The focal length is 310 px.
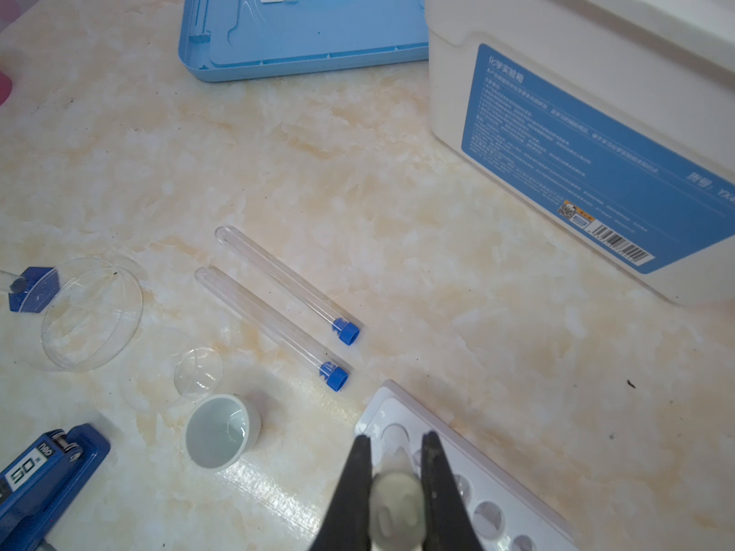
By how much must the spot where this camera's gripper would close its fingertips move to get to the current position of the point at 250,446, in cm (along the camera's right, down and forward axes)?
(-8.7, 6.1, 12.9)

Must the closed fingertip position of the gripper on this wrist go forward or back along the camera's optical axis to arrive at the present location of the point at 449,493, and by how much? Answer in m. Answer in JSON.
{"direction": "back", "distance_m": 0.027}

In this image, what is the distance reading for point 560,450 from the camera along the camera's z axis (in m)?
0.215

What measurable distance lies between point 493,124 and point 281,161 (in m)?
0.205

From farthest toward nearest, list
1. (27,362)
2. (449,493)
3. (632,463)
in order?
(27,362) → (632,463) → (449,493)

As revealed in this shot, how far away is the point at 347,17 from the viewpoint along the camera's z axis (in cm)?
36.8

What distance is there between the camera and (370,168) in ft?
1.010

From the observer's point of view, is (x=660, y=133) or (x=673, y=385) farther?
(x=673, y=385)

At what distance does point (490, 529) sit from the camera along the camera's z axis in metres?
0.168

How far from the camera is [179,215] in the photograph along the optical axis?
316mm

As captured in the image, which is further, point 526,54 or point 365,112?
point 365,112

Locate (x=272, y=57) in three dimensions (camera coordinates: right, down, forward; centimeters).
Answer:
(-10.6, -23.2, 36.2)

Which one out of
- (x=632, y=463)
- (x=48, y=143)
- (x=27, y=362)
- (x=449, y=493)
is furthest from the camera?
(x=48, y=143)

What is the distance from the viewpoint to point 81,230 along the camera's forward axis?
32.3 centimetres

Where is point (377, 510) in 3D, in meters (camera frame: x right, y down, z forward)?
(0.002, 0.047, 0.066)

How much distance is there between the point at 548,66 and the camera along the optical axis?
0.166 m

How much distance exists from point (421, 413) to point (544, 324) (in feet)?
0.397

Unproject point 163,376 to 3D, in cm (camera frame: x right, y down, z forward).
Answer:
(-16.6, 7.8, 26.9)

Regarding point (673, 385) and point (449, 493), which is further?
point (673, 385)

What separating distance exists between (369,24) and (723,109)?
351 mm

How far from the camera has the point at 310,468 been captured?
234 mm

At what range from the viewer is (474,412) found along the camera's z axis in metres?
0.230

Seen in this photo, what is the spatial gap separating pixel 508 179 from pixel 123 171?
0.382 metres

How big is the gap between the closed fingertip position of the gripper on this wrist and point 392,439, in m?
0.113

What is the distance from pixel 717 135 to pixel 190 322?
36.2 centimetres

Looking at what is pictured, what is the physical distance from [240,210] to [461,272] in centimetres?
21.7

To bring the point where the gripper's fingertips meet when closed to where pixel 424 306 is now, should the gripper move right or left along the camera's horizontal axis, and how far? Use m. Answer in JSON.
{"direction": "right", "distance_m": 0.042}
